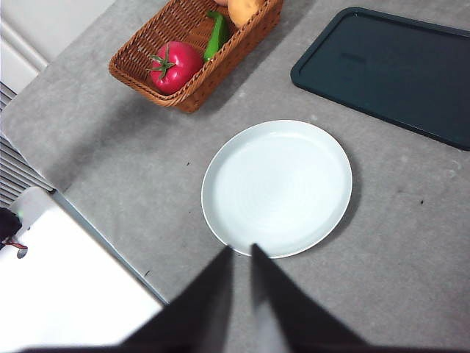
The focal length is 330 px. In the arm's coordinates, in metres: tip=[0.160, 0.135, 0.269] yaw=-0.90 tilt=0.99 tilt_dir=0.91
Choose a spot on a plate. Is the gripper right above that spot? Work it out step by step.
Plate: pixel (277, 187)
Where the gripper would land: (329, 340)
Error right in the picture ≈ -0.038 m
Error up in the picture ≈ 0.168 m
Picture right, in the arm's axes = (cos(yaw), sin(yaw)) = (cos(-0.90), sin(-0.90)) = (0.622, -0.783)
Picture up, in the arm's axes = (-sin(yaw), cos(yaw)) = (0.783, 0.622)
Move = error right * picture right + error up * picture up = -0.038 * (0.622, -0.783) + 0.168 * (0.783, 0.622) = (0.108, 0.134) m
New position = tip + move = (0.160, 0.135) + (0.108, 0.134) = (0.268, 0.269) m
Length of the move = sqrt(0.108^2 + 0.134^2) = 0.172 m
Lined up (within 0.02 m)? 0.172 >= 0.02, so no
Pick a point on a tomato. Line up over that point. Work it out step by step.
Tomato: pixel (175, 66)
Where the gripper would land: (329, 340)
Error right in the picture ≈ -0.160 m
Error up in the picture ≈ 0.355 m
Picture right, in the arm's axes = (cos(yaw), sin(yaw)) = (cos(-0.90), sin(-0.90)) = (0.622, -0.783)
Picture up, in the arm's axes = (-sin(yaw), cos(yaw)) = (0.783, 0.622)
Move = error right * picture right + error up * picture up = -0.160 * (0.622, -0.783) + 0.355 * (0.783, 0.622) = (0.178, 0.346) m
New position = tip + move = (0.160, 0.135) + (0.178, 0.346) = (0.338, 0.481) m
Length of the move = sqrt(0.178^2 + 0.346^2) = 0.389 m
Already lined up (within 0.02 m)? 0.389 >= 0.02, so no
